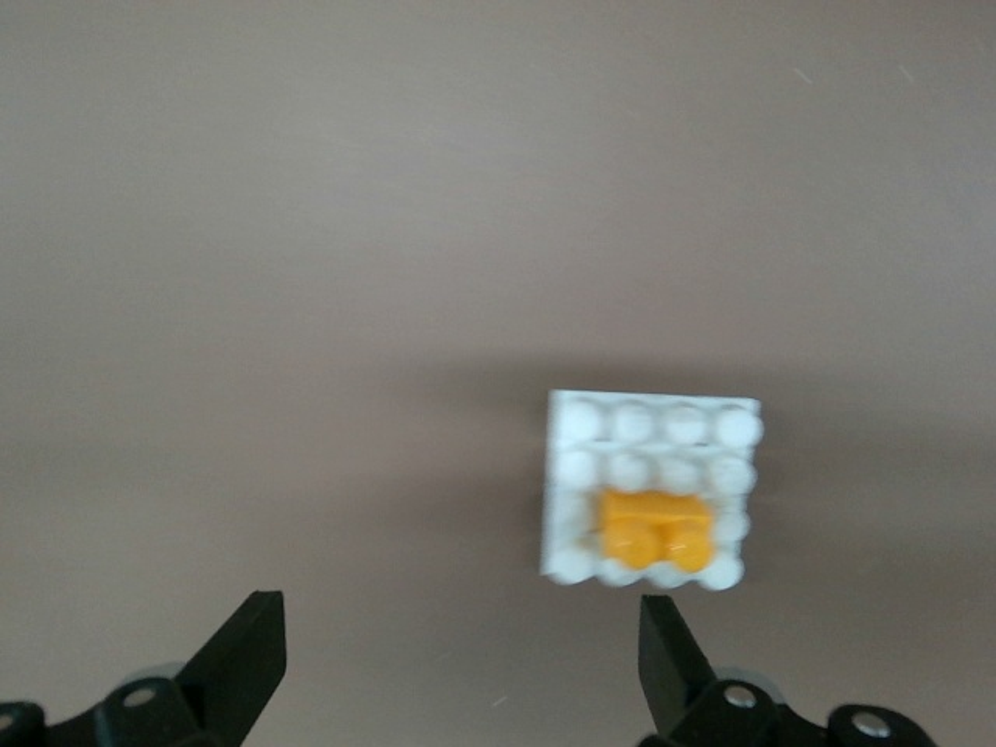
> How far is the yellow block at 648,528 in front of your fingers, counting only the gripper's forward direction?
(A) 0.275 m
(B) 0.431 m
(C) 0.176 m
(C)
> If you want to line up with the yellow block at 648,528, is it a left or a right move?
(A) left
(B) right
(B)
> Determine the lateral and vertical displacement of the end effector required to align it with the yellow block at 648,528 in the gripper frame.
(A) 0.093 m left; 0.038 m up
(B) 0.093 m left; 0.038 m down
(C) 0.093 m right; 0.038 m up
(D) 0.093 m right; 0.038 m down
(D)
